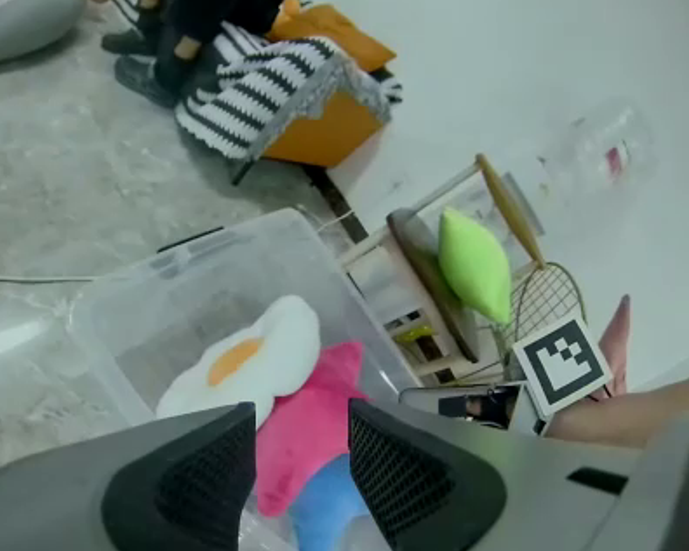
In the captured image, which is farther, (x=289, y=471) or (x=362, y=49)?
(x=362, y=49)

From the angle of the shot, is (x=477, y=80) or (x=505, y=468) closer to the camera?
(x=505, y=468)

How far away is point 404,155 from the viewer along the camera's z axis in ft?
3.82

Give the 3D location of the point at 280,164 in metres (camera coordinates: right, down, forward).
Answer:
(-0.296, -0.546, 1.197)

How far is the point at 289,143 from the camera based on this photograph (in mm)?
798

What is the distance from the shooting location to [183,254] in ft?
0.90

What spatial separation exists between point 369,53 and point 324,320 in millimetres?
1082

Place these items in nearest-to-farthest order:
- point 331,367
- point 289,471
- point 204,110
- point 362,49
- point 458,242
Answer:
1. point 289,471
2. point 331,367
3. point 458,242
4. point 204,110
5. point 362,49

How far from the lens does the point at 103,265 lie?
1.307 feet

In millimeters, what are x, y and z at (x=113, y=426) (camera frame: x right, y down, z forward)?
(-373, 261, 301)

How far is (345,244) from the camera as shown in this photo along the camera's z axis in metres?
1.30

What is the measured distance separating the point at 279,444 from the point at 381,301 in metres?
0.83

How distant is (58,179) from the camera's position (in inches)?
14.19

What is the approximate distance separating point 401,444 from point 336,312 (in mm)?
489

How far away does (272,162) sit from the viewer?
1140 millimetres

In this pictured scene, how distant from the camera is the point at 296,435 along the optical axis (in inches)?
13.19

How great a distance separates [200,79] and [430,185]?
1.00 metres

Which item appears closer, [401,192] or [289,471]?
[289,471]

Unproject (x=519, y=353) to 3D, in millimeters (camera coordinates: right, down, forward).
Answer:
(144, 63, 199)

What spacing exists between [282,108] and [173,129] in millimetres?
438

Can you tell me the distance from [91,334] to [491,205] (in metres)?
1.07

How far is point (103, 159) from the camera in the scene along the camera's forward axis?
47.4cm

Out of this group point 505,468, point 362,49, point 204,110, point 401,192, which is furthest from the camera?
point 401,192
